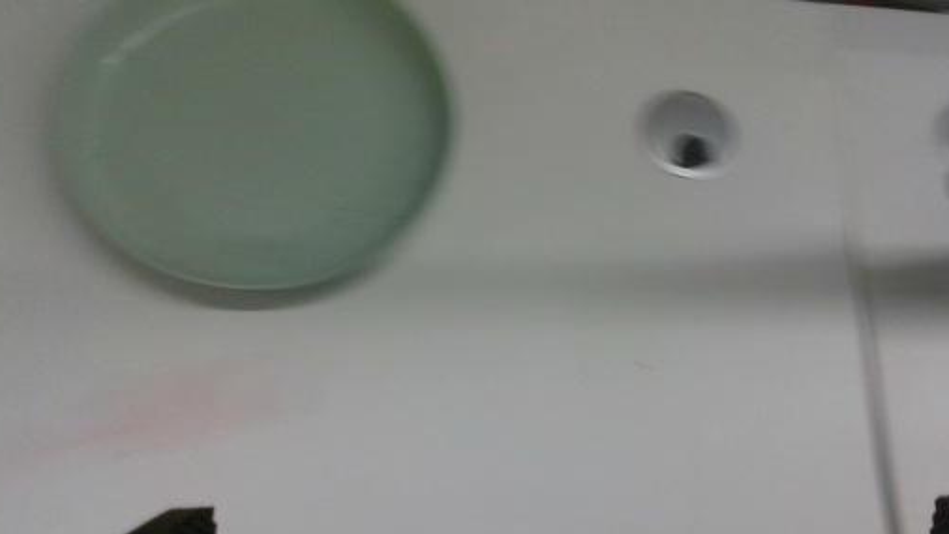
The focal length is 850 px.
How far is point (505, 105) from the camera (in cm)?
46.6
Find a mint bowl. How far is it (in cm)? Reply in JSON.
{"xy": [252, 139], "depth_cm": 42.7}
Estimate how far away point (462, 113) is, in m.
0.458
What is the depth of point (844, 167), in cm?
50.3
